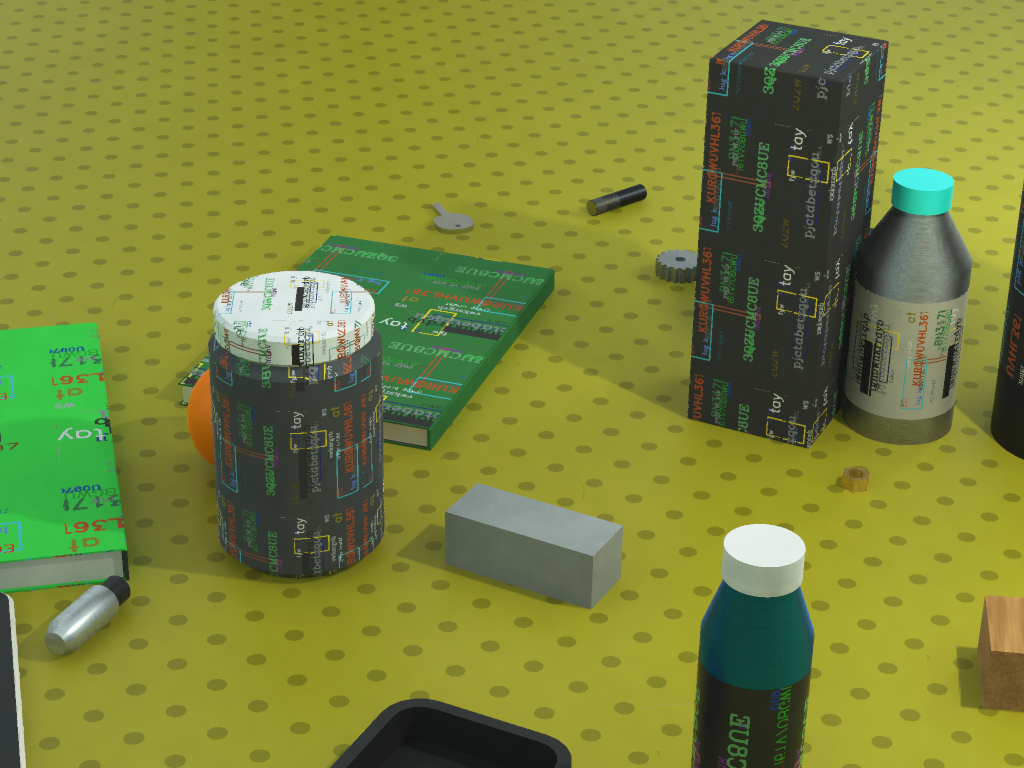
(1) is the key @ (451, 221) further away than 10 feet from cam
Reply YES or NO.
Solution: NO.
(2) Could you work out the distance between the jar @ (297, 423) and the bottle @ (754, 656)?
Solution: 0.8 feet.
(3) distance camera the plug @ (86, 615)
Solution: 3.1 feet.
